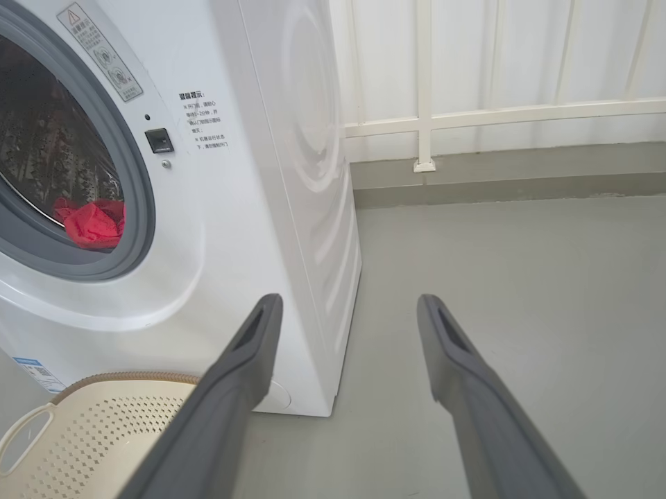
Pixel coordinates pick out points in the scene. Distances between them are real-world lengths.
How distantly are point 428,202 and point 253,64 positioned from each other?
3.025 ft

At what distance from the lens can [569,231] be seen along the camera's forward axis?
905 mm

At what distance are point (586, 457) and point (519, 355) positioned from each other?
19.0 cm

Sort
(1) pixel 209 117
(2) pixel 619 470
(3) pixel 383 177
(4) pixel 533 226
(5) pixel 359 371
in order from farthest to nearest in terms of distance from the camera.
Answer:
1. (3) pixel 383 177
2. (4) pixel 533 226
3. (5) pixel 359 371
4. (2) pixel 619 470
5. (1) pixel 209 117

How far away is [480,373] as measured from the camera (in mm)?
75

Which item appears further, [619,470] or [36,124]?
[36,124]

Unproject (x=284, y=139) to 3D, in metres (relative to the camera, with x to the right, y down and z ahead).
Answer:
(-0.053, -0.118, 0.378)

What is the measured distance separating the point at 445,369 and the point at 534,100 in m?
1.30

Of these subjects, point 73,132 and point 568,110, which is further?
point 568,110

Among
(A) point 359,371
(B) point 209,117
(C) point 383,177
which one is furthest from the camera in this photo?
(C) point 383,177

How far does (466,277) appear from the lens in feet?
2.68

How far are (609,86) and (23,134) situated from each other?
4.855 feet

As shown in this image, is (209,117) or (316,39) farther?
(316,39)

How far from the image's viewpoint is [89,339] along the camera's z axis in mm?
513

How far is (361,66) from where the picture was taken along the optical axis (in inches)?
45.71

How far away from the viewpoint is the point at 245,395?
0.252 ft

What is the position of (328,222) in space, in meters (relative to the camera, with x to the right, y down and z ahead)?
(-0.009, -0.043, 0.555)

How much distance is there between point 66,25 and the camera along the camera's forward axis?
0.29 m

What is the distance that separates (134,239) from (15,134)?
391 millimetres

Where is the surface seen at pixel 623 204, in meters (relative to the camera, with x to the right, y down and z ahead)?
(0.849, -0.133, 0.976)

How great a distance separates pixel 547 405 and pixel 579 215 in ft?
2.19

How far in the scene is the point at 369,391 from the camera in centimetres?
59.3

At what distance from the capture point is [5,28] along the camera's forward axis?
0.963 ft
